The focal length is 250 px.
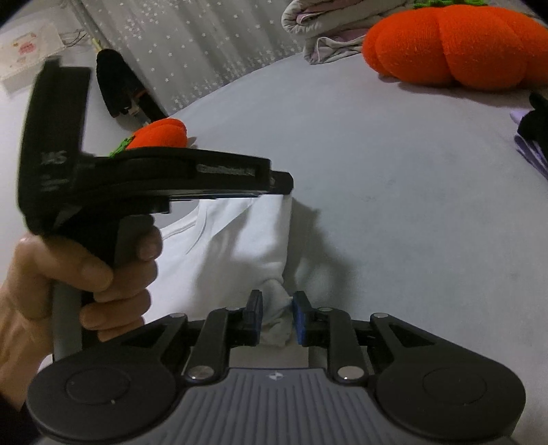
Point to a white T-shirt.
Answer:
[233, 246]

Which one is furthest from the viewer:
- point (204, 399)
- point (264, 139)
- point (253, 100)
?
point (253, 100)

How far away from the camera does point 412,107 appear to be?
265mm

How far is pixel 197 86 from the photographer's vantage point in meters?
2.028

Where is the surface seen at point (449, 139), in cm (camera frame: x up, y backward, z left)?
(9.9, -20.0, -17.6)

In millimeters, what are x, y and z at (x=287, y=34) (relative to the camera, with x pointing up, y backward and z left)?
(1676, -1613, -97)

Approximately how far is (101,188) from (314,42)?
799mm

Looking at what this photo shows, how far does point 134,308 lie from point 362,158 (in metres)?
0.244

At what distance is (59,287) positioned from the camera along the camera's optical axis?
0.358 feet

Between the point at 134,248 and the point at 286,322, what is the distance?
0.333 ft

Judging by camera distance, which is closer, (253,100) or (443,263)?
(443,263)

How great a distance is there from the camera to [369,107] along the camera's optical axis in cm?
31.5

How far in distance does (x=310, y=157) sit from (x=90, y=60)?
2.987 metres

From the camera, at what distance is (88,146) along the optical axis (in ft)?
5.897

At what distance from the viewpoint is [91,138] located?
6.012 ft

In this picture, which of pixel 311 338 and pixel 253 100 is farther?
pixel 253 100

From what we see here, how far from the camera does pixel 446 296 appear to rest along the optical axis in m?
0.125

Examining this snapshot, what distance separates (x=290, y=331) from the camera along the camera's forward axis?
13.9cm
